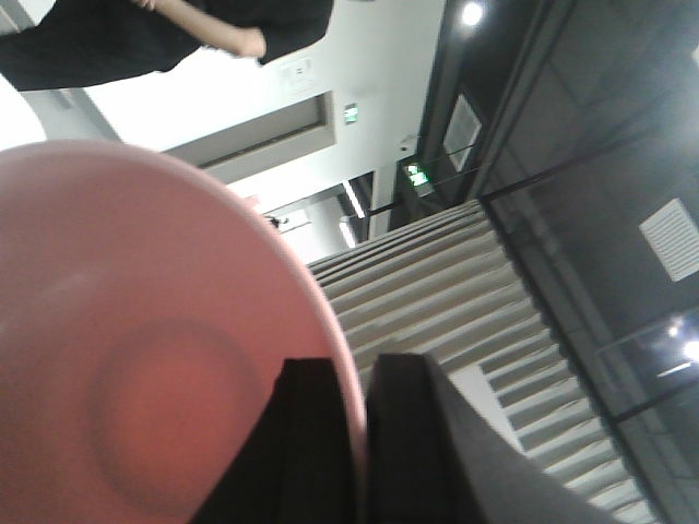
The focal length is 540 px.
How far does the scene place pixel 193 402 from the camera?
155 millimetres

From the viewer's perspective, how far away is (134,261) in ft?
0.48

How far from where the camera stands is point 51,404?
151 millimetres

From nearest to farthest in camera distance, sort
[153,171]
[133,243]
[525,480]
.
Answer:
[525,480]
[153,171]
[133,243]

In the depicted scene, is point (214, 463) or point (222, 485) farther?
point (214, 463)

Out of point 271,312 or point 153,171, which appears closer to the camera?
point 153,171

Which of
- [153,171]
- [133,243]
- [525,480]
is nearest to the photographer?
[525,480]

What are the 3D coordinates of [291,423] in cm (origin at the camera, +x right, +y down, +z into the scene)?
(-1.0, 3.0, 9.2)

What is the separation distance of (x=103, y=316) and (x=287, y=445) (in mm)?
90

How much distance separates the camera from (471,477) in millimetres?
73

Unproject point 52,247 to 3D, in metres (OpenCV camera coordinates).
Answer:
(-0.074, 0.000, 0.137)

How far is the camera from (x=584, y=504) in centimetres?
7.0

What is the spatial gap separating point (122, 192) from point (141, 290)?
0.04 meters

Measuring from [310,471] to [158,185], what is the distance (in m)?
0.07

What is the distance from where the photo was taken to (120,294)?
152mm

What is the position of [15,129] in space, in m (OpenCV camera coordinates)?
(-0.411, -0.149, 0.675)

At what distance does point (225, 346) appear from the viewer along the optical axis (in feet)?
0.51

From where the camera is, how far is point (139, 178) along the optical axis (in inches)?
4.78

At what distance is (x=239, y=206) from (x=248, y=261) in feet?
0.10

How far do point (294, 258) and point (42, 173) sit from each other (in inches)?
2.36

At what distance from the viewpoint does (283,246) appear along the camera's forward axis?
103 mm

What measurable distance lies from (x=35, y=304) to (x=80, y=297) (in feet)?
0.04

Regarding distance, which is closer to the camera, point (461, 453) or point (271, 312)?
point (461, 453)
